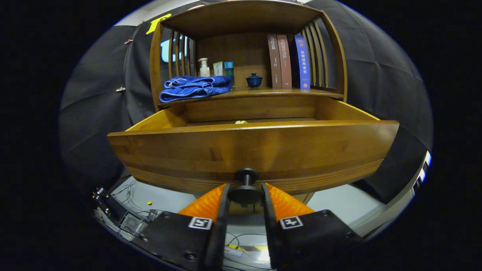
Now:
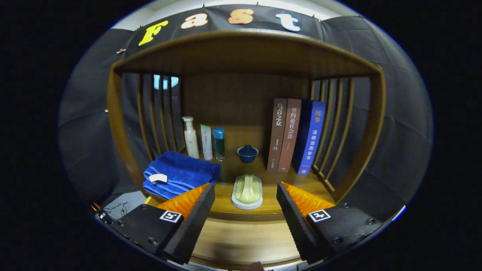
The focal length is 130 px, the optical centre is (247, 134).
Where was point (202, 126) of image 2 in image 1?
[214, 64]
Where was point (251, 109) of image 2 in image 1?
[253, 54]
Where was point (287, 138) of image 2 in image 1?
[282, 57]
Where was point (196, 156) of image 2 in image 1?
hidden
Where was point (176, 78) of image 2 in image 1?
[192, 41]
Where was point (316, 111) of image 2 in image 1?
[298, 40]
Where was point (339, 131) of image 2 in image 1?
[319, 48]
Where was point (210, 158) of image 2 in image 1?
hidden
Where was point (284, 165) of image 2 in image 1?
[286, 80]
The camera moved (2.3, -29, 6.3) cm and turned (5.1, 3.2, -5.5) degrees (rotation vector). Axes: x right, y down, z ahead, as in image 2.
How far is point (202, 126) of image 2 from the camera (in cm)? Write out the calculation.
Same point in image 1: (214, 64)
Lens distortion: too large to triangulate
Estimated depth ≈ 44.3 cm
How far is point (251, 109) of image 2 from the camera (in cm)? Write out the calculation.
Same point in image 1: (253, 54)
Lens distortion: too large to triangulate
Estimated depth ≈ 49.3 cm
